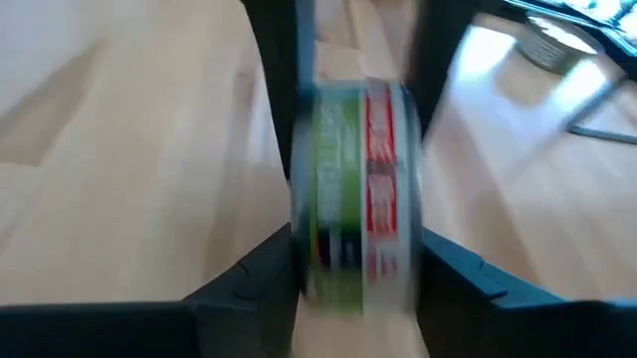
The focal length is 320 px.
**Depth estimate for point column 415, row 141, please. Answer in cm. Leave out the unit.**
8.6

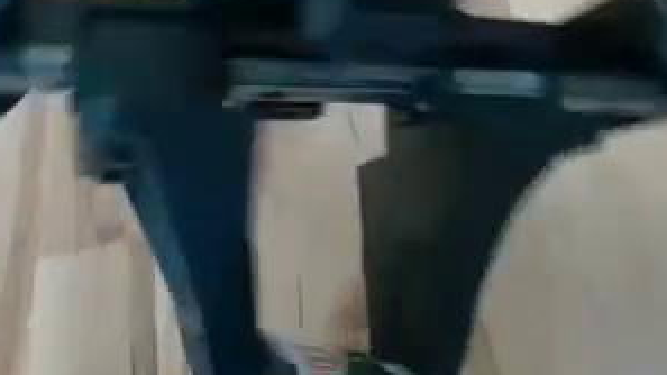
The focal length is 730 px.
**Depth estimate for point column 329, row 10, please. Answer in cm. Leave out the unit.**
13.3

